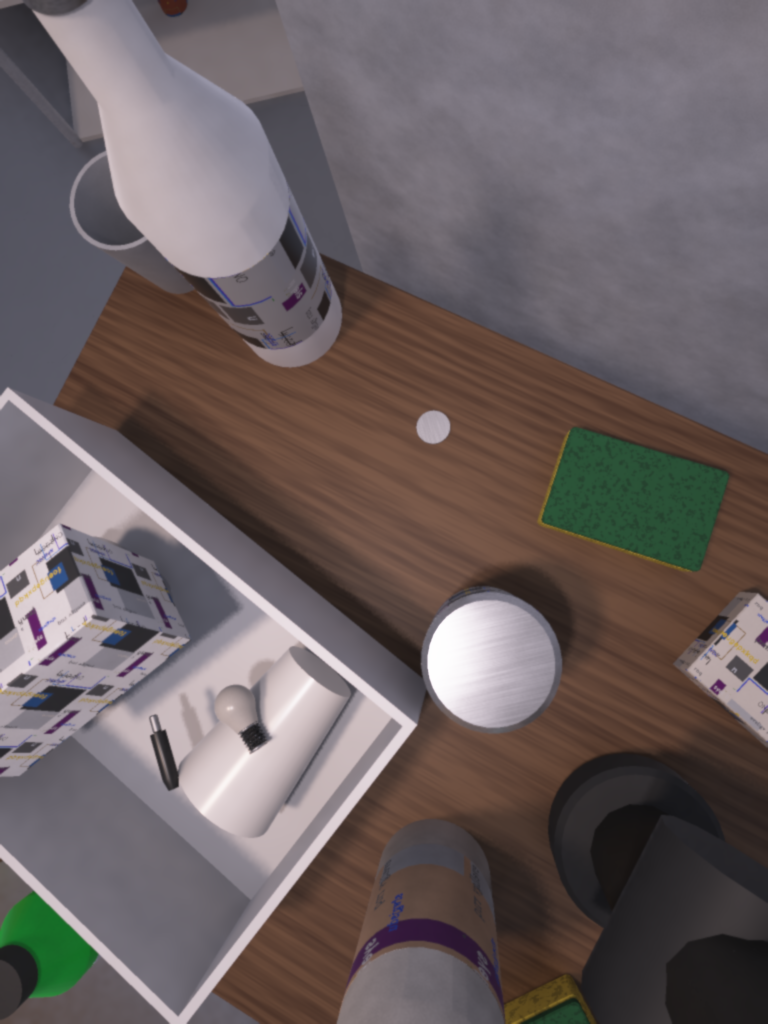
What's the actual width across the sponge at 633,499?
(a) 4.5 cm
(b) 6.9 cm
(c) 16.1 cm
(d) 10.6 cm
(b)
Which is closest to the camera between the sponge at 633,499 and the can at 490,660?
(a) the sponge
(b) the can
(b)
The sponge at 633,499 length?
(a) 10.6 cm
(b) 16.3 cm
(a)
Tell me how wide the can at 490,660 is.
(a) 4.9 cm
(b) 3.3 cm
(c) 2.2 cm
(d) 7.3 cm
(d)
